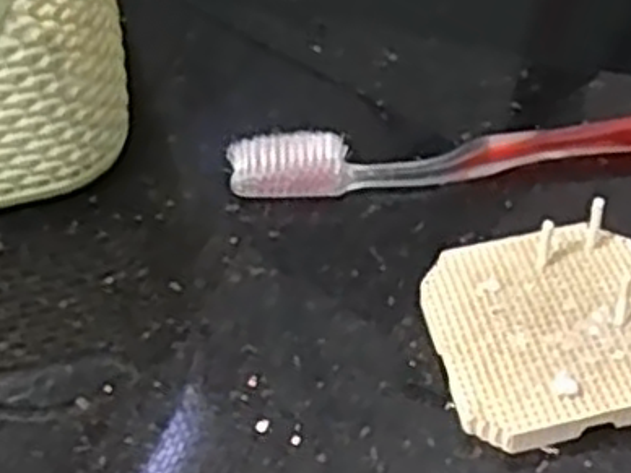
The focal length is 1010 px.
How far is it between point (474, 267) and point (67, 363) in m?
0.119

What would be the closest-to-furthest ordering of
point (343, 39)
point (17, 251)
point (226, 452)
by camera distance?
point (226, 452) → point (17, 251) → point (343, 39)

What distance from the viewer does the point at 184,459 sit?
0.885 ft

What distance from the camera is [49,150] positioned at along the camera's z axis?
1.038 ft

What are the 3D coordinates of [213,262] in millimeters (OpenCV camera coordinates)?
(-31, 8, 316)

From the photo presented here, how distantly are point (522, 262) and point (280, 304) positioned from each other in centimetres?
7.3

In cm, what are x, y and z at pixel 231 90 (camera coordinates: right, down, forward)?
(-2.8, -5.0, 36.6)

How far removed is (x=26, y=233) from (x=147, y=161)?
0.045 m

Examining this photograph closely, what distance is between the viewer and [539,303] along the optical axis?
0.283 m

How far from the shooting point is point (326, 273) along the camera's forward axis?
1.020 feet

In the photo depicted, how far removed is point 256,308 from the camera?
303mm

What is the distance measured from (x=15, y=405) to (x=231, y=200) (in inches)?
3.67

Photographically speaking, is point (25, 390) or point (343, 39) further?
point (343, 39)

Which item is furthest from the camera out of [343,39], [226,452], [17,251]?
[343,39]

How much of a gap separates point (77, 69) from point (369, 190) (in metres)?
0.094

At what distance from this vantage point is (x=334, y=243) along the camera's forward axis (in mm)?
319

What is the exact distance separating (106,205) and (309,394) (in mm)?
100

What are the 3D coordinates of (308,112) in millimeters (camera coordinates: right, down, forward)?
(-2, -42, 355)

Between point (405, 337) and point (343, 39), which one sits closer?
point (405, 337)

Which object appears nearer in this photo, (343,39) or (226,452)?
(226,452)

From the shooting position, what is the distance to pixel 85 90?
1.016 feet

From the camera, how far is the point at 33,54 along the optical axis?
29.0cm

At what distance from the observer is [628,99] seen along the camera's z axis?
35.1cm
